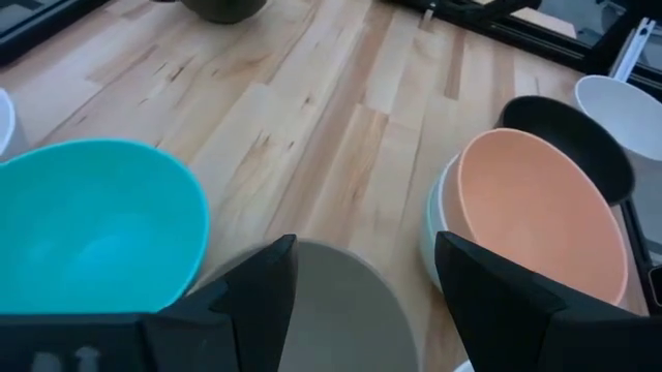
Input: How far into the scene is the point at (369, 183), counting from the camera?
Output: 14.4 in.
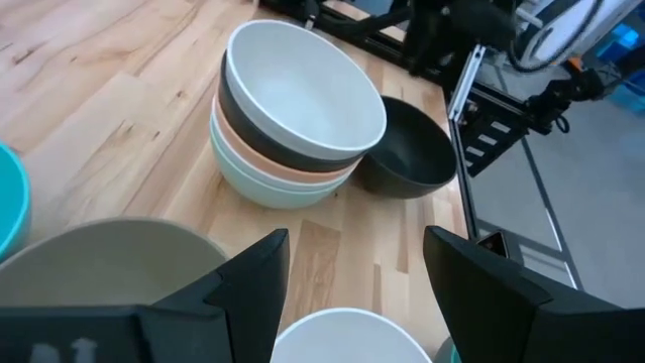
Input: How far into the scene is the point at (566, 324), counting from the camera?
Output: 2.0 in.
